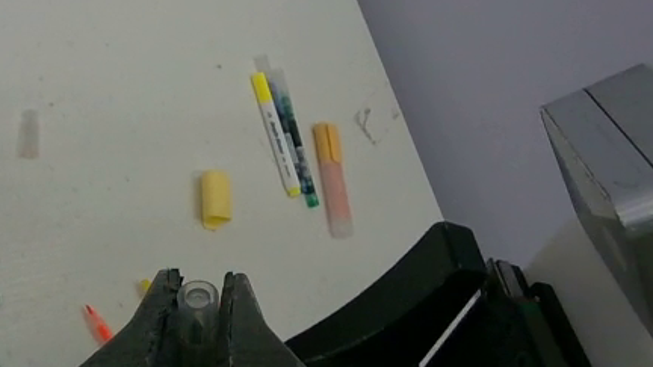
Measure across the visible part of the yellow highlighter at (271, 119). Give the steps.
Physical span ≈ 12.4 cm
Edges: (257, 72), (295, 195)
Span in pixels = √((295 - 257)² + (195 - 72)²) = 129 px
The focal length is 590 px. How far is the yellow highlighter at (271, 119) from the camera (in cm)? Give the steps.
Depth = focal length × physical span / span in pixels = 590 × 12.4 / 129 = 56.7 cm
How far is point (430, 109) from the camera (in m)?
0.76
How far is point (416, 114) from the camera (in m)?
0.78
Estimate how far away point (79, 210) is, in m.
0.40
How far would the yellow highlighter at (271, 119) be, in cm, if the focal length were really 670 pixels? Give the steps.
Depth = focal length × physical span / span in pixels = 670 × 12.4 / 129 = 64.4 cm
